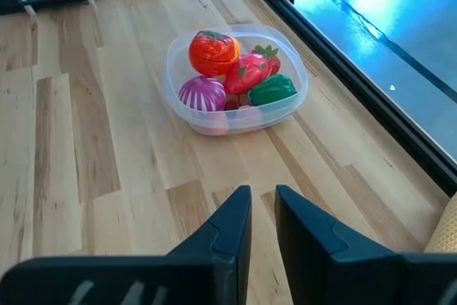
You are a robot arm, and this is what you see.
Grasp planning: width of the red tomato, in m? 0.058 meters, roughly.
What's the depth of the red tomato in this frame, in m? Around 0.332 meters.
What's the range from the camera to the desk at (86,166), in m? It's roughly 0.321 meters from the lens.
